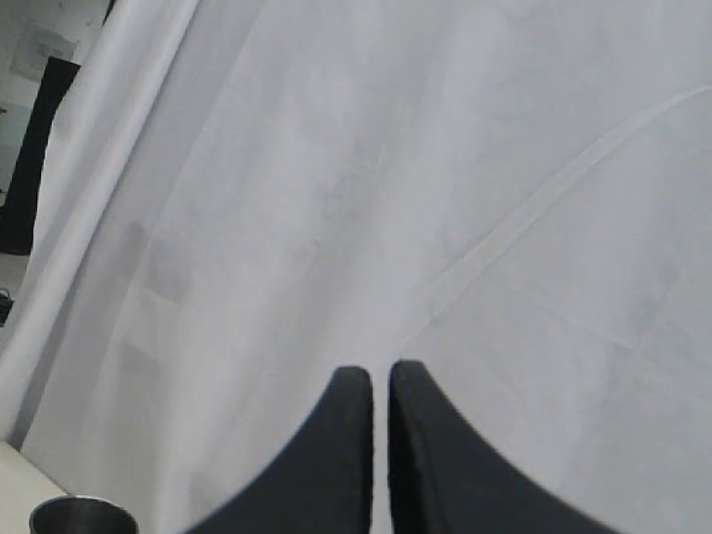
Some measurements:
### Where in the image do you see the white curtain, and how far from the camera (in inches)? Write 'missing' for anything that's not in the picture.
461,165, 24.6 inches

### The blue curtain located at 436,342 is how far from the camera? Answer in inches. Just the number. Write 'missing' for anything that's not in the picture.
missing

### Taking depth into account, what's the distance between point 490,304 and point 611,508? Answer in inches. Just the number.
7.6

